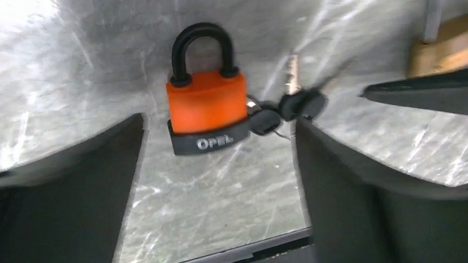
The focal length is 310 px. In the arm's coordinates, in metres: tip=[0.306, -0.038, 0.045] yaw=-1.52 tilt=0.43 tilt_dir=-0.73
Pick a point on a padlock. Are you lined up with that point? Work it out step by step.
Padlock: pixel (209, 121)
Spot straight below the gripper: (213, 109)
Offset right in the picture ≈ -0.002 m
Offset up in the picture ≈ -0.008 m
Picture right, in the arm's axes = (cos(yaw), sin(yaw)) = (cos(-1.52), sin(-1.52)) = (0.051, -0.999)
Picture up, in the arm's axes = (-sin(yaw), cos(yaw)) = (0.999, 0.051)
Move = offset right × picture right + offset up × picture up = -0.002 × (0.051, -0.999) + (-0.008) × (0.999, 0.051) = (-0.008, 0.002) m
Target = tip + move = (0.306, -0.038) + (-0.008, 0.002) = (0.298, -0.036) m
Length of the move = √((-0.008)² + 0.002²) = 0.008 m
Lined up (within 0.02 m)? 0.008 < 0.02, so yes
